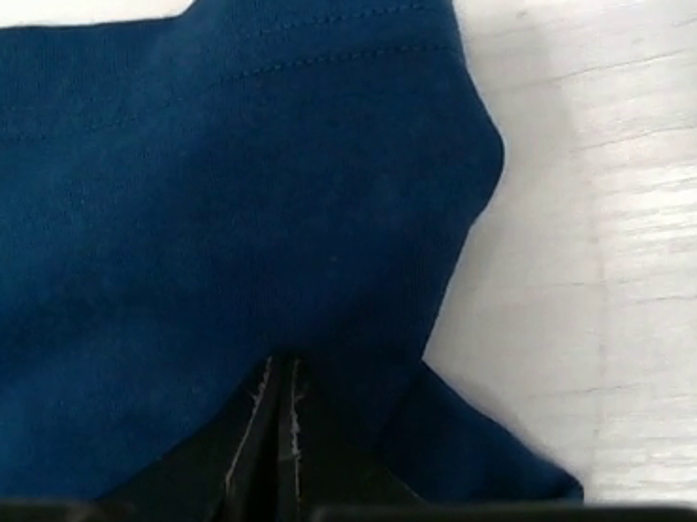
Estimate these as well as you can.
distance from camera to the spot at pixel (255, 172)? -> Roughly 13.9 centimeters from the viewpoint.
distance the spot at pixel (144, 481) and the spot at pixel (255, 172) -> About 7.0 centimeters.
how far is it the spot at pixel (140, 460) to the spot at pixel (483, 309) -> About 7.7 centimeters apart.
how far away is the spot at pixel (688, 434) from the spot at pixel (628, 36) -> Around 7.2 centimeters, point to point.
Estimate depth: the spot at pixel (140, 460). -> 15.0 centimeters or so.
The spot at pixel (462, 140) — depth? -> About 13.5 centimeters.
What distance separates the spot at pixel (688, 434) from the camera? -> That's 13.6 centimeters.
